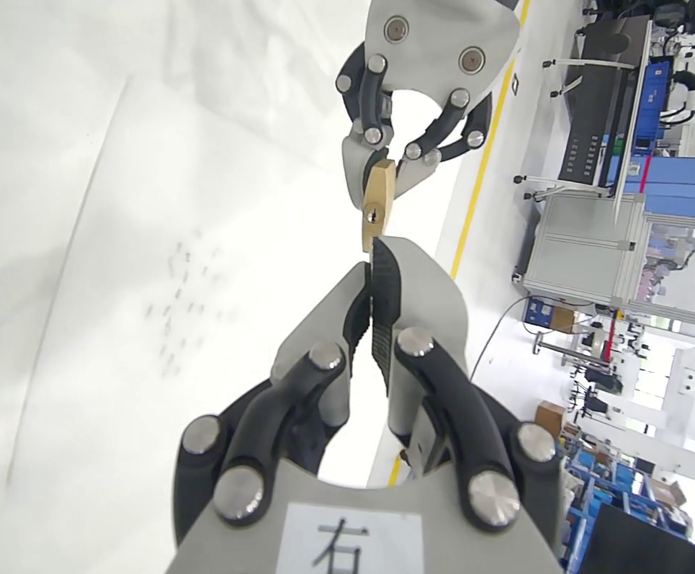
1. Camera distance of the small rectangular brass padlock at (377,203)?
The depth is 18.1 centimeters.
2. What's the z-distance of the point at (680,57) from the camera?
274.3 centimeters, roughly.
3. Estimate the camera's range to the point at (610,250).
Close to 264.0 centimeters.
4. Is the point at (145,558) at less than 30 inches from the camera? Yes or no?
yes
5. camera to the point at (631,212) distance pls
It's roughly 258.1 centimeters from the lens.
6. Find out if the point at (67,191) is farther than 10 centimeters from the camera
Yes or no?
yes
